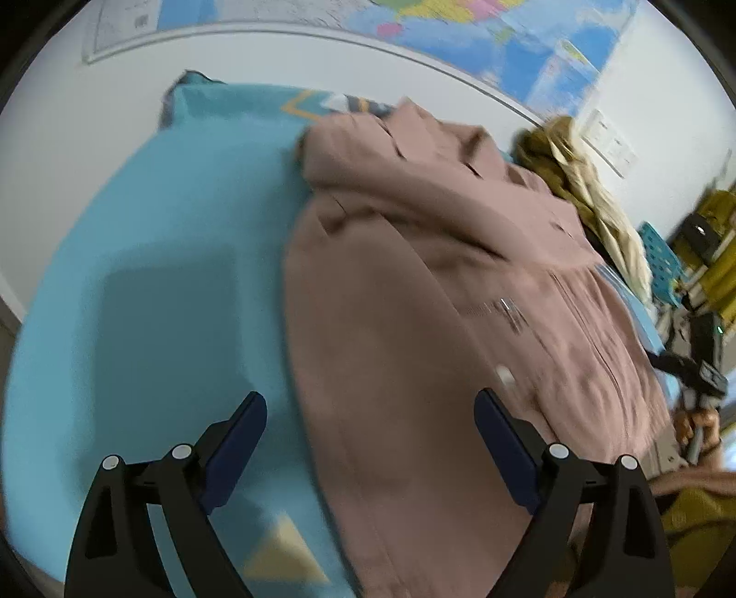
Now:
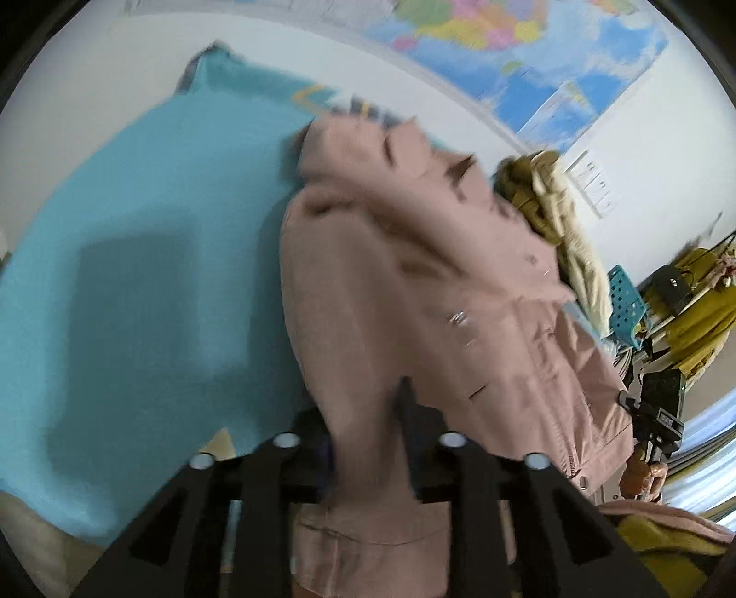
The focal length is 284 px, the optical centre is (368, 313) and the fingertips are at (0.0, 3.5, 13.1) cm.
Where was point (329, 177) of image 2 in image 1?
[338, 180]
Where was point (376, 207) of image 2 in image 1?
[394, 203]
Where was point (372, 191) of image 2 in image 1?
[386, 186]
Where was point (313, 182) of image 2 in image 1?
[323, 188]
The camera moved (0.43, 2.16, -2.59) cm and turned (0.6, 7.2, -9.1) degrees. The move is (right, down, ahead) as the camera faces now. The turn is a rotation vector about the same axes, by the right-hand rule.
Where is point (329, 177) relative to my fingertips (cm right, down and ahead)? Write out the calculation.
Match in image 1: (338, 180)
Lens distortion: small
With the camera's turn undone = (338, 180) rotated by (-0.6, -7.2, 9.1) degrees = (323, 175)
Disparity in x = 323 - 329 = -6 px, too small to triangulate
Estimated depth ≈ 20.0 cm
Right of the camera ≈ -3.0 cm
Down from the camera ≈ -10.5 cm
Offset = (right, down, depth) - fingertips = (-3.0, -10.5, 20.0) - (0.0, 3.5, 13.1) = (-3.0, -14.0, 6.9) cm
Between the fingers? no
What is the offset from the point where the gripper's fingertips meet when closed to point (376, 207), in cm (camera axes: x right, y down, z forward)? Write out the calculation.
Match in image 1: (394, 203)
Lens distortion: too large to triangulate
Estimated depth ≈ 20.8 cm
Right of the camera ≈ 0.6 cm
Down from the camera ≈ -8.2 cm
Offset = (right, down, depth) - fingertips = (0.6, -8.2, 20.8) - (0.0, 3.5, 13.1) = (0.6, -11.7, 7.7) cm
Between the fingers? no
